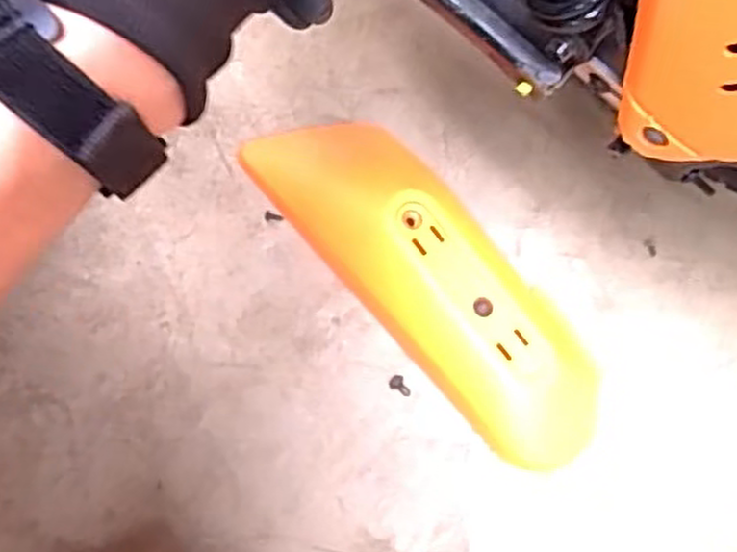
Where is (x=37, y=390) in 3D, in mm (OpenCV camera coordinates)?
(-244, 85, 562)

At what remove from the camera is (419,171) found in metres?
0.555

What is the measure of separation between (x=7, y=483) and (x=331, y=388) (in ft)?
0.791

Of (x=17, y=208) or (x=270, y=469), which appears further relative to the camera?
(x=270, y=469)

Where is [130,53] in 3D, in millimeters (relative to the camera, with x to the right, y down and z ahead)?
(-66, -62, 211)

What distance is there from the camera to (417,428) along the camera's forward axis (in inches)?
22.08

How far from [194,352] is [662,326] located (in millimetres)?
354

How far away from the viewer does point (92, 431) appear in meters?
0.554

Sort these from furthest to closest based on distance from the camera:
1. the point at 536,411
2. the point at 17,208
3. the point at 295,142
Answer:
1. the point at 295,142
2. the point at 536,411
3. the point at 17,208

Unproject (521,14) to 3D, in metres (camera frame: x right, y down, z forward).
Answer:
(0.081, -0.138, 0.402)

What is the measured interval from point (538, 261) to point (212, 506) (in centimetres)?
30.3

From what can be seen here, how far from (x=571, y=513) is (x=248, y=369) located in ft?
0.845

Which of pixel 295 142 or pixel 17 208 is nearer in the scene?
pixel 17 208

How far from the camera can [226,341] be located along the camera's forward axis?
573 millimetres

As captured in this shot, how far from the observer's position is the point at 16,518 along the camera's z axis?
54.2cm

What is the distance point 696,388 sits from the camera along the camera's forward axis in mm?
571

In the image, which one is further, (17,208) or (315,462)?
(315,462)

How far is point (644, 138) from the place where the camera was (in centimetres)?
37.7

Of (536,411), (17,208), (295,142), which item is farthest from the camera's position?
(295,142)

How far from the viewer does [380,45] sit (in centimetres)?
62.9

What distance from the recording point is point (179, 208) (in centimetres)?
59.2

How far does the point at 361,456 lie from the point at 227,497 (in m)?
0.100

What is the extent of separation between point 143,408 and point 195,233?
5.40 inches
